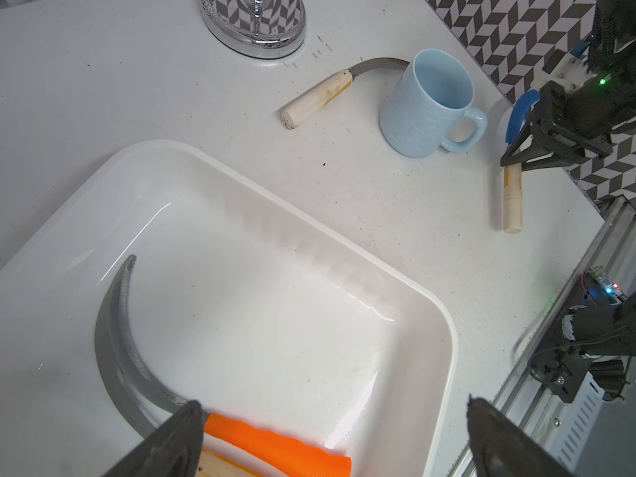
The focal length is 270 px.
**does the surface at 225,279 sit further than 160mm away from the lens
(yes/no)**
yes

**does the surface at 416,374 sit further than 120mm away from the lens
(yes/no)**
yes

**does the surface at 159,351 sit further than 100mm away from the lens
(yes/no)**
yes

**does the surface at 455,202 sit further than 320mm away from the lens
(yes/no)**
yes

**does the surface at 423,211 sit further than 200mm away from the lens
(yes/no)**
yes

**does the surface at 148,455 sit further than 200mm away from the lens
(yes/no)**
no

